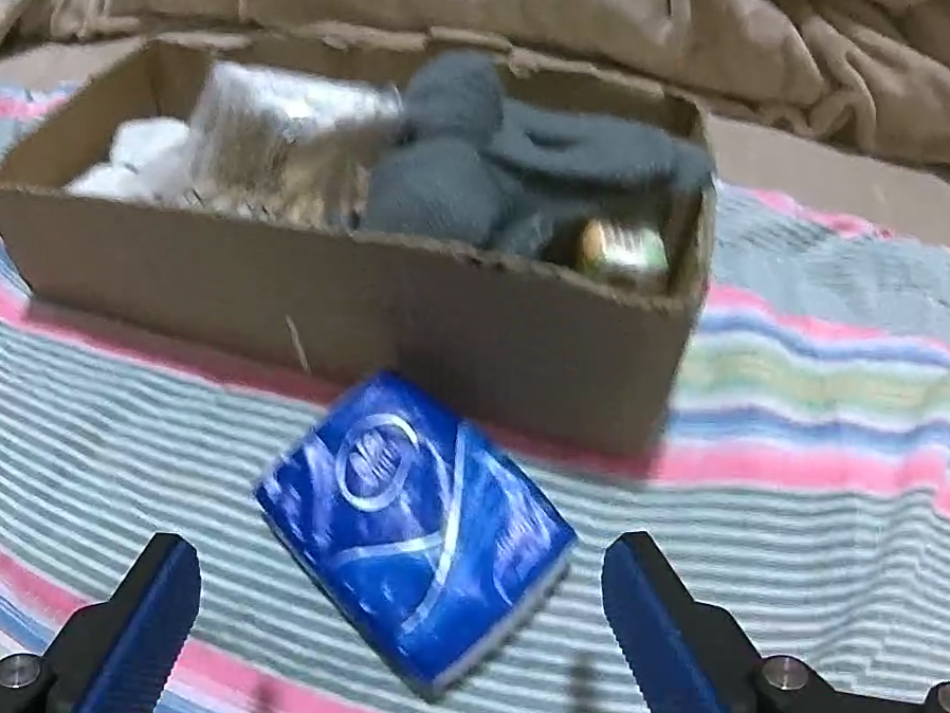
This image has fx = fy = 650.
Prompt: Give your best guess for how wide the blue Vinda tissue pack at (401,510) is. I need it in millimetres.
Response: 75 millimetres or so.

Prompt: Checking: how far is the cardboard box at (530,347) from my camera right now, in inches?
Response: Its depth is about 7 inches.

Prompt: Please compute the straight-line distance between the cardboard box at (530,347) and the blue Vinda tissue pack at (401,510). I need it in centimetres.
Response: Roughly 5 centimetres.

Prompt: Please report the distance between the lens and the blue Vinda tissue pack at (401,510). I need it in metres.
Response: About 0.16 metres from the camera.

